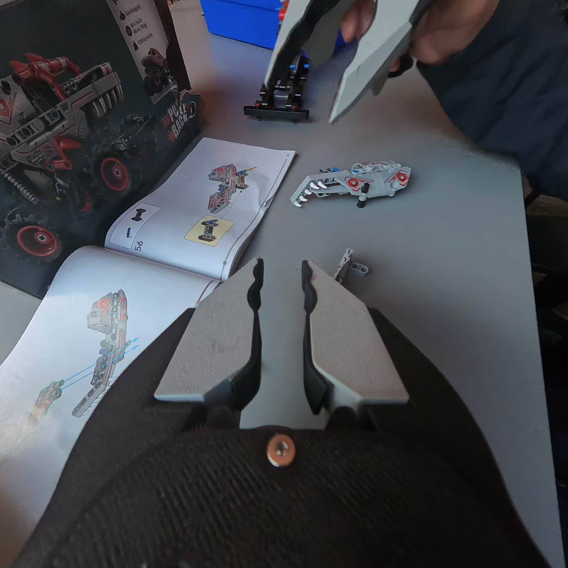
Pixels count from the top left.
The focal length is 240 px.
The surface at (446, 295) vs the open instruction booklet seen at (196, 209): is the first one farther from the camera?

no

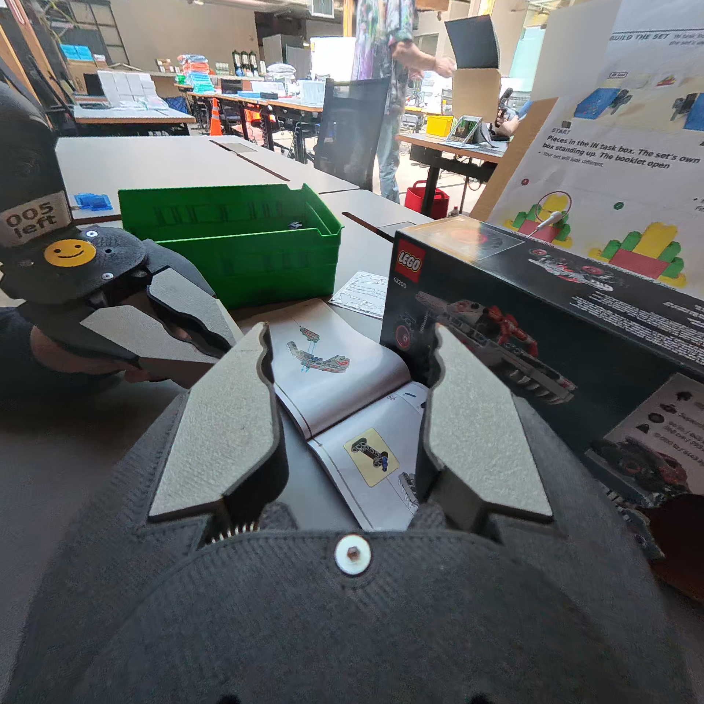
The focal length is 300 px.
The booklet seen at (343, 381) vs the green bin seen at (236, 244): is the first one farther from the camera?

no

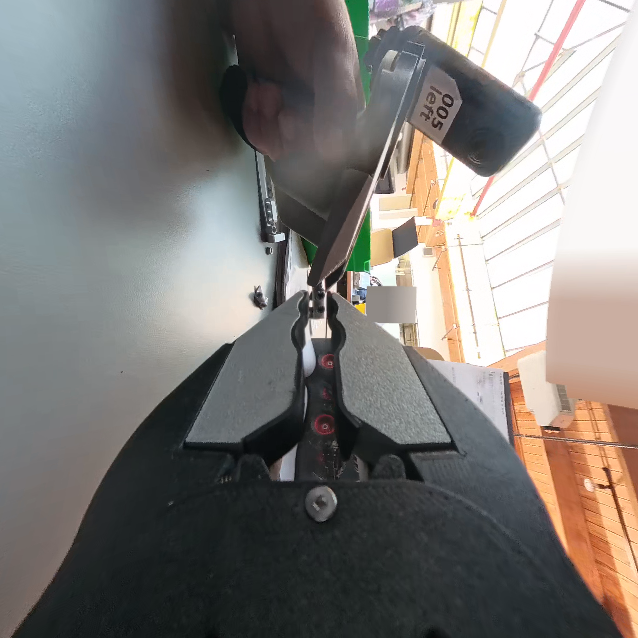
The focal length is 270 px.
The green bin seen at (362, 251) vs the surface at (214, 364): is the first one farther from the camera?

yes

